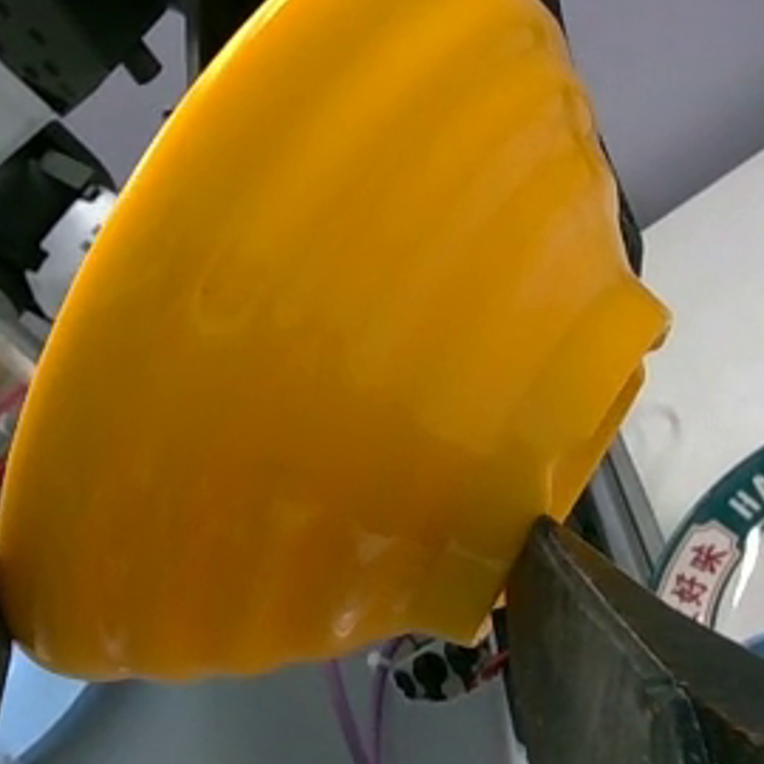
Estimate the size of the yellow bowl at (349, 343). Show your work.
Physical span ≈ 9.1 cm
Edges: (164, 677), (542, 7)
Span in pixels = sqrt((542 - 164)^2 + (677 - 7)^2) = 769 px
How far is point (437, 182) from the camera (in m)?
0.12
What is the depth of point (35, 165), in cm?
57.1
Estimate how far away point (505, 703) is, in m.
0.55
